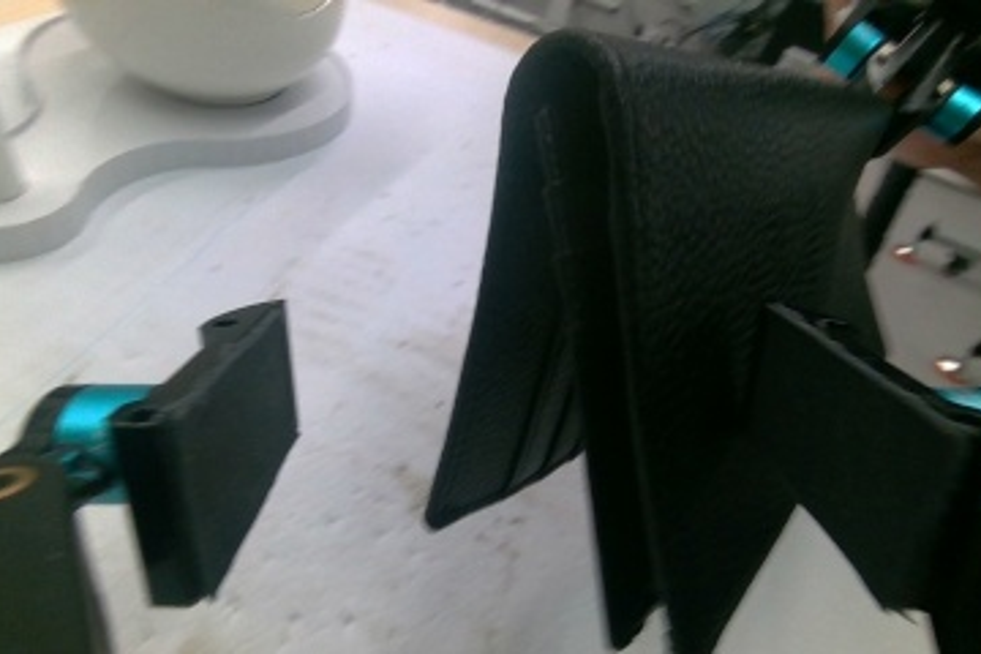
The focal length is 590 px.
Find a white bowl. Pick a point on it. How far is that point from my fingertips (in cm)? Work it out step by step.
Where the fingertips would meet: at (516, 366), depth ≈ 11.4 cm
White bowl: at (219, 50), depth ≈ 26.2 cm
Ahead = object depth - fingertip depth = 26.2 - 11.4 = 14.8 cm
Right of the fingertips ≈ -12.0 cm
Down from the fingertips ≈ -13.1 cm
Total distance = √(ahead² + right² + down²) = √(14.8² + (-12.0)² + (-13.1)²) = 23.1 cm
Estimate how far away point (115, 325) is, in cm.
20.9
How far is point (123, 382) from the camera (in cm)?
19.5
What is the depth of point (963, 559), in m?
0.064
